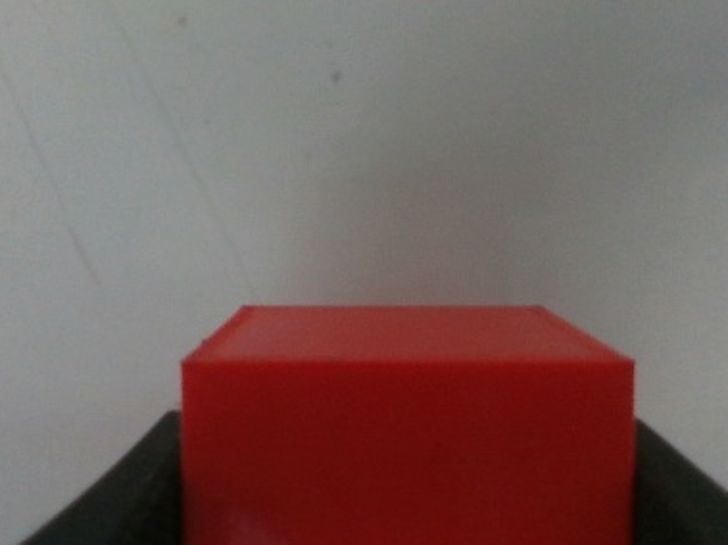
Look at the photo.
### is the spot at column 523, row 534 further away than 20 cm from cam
No.

